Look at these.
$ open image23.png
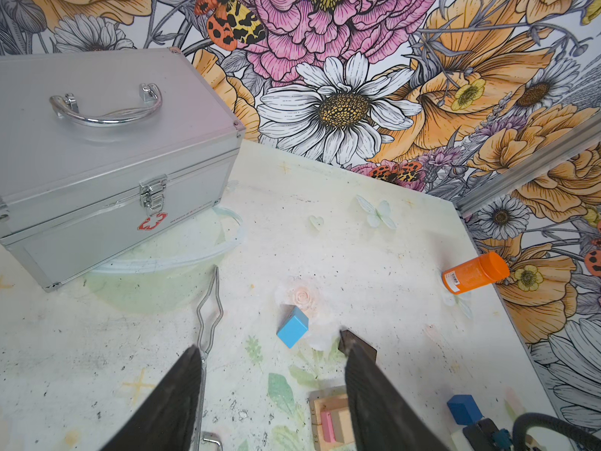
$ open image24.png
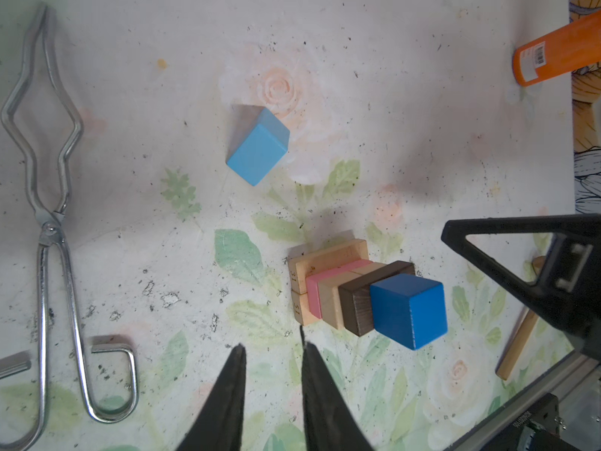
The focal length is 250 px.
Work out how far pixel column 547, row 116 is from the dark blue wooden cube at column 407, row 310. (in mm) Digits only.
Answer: 482
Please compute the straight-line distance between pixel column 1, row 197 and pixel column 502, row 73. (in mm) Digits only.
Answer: 535
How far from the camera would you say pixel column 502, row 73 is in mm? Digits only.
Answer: 370
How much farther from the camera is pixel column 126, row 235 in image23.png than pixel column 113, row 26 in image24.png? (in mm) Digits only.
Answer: 149
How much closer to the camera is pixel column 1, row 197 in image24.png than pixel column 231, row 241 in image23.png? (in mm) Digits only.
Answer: 286
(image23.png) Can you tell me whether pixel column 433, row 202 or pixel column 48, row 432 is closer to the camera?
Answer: pixel column 48, row 432
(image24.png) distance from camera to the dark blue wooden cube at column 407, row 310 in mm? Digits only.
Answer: 149
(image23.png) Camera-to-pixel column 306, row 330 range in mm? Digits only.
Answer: 373
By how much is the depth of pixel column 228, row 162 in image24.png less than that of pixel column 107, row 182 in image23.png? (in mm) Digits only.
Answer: 28
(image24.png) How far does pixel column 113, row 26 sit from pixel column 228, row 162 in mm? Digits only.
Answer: 106
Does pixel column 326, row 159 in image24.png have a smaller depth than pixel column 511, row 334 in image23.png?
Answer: Yep.
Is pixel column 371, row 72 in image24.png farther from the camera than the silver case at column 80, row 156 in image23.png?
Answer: Yep.
